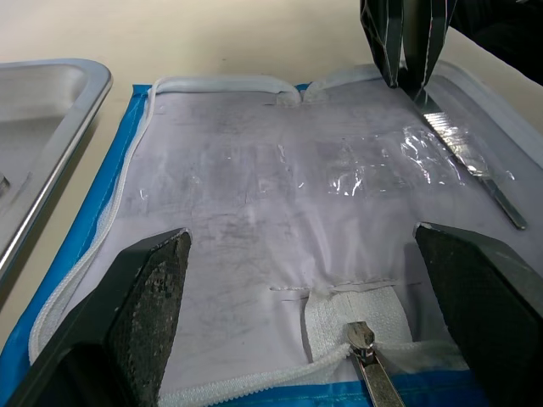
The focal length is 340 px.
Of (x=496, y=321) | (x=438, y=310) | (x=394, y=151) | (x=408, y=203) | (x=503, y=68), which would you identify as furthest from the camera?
(x=503, y=68)

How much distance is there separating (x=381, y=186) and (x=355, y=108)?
5.7 centimetres

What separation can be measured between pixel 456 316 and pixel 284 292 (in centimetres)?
4.5

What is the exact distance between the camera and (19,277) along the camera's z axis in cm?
10.8

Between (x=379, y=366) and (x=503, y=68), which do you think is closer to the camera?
(x=379, y=366)

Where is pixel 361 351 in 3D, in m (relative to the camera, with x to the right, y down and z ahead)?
(0.022, 0.038, 0.083)

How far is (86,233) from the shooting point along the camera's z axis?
0.384ft

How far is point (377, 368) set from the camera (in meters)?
0.08

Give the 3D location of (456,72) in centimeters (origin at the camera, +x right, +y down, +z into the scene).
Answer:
(9.6, -6.8, 17.4)

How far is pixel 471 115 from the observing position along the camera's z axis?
0.15 metres

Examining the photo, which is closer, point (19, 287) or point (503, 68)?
point (19, 287)

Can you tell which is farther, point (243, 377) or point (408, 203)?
point (408, 203)

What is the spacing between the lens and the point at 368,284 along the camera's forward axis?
0.10 m

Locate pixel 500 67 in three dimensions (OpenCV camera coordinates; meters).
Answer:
(0.133, -0.079, 0.193)

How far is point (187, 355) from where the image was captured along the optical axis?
0.09m

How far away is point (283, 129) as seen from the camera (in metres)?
0.16

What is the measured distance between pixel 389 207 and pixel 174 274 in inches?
3.01

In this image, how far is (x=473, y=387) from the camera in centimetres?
8.0

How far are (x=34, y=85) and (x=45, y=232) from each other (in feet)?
0.40

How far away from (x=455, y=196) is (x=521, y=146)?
0.05 meters

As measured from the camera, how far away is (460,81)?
0.17 m

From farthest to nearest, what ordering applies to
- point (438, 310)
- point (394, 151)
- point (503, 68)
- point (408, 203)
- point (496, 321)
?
1. point (503, 68)
2. point (394, 151)
3. point (408, 203)
4. point (438, 310)
5. point (496, 321)

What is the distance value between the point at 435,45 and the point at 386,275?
0.343ft
